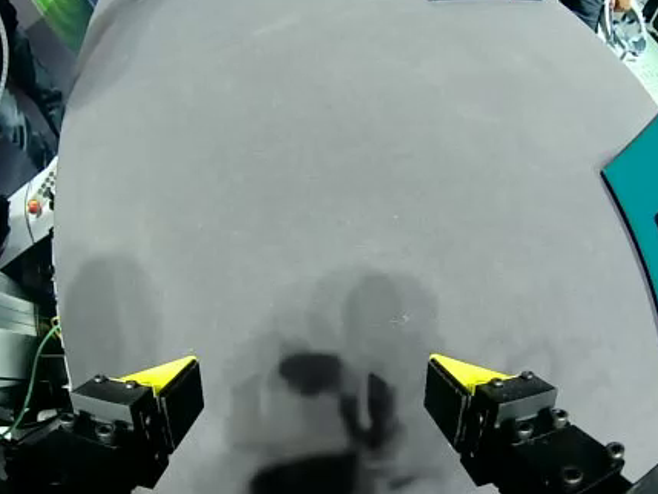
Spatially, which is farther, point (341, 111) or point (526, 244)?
point (341, 111)

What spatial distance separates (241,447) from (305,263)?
0.529 feet

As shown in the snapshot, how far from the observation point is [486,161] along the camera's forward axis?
287 mm

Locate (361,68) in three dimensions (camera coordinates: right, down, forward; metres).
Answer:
(0.039, -0.205, 0.332)

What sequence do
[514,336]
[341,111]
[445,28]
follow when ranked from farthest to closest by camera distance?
[445,28] > [341,111] > [514,336]

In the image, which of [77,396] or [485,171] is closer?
[77,396]

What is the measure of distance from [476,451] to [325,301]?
185mm

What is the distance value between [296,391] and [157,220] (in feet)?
0.67

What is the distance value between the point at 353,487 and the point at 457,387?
0.598ft

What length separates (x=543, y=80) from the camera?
0.33 metres

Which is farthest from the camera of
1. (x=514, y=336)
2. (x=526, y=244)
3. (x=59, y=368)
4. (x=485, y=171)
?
(x=59, y=368)

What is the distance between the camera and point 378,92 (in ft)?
1.04

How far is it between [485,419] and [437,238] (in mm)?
204

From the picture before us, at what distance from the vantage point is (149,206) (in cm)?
28.8

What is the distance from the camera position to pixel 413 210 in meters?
0.27

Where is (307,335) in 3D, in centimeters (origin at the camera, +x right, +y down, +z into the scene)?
(-1.6, 6.8, 24.4)

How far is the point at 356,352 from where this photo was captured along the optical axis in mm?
239

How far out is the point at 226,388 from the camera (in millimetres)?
232

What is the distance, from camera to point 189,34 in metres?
0.38

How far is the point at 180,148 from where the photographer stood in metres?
0.31

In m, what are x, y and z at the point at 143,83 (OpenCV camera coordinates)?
(-0.252, -0.225, 0.351)

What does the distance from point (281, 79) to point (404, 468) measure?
401 millimetres

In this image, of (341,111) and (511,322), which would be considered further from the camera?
(341,111)
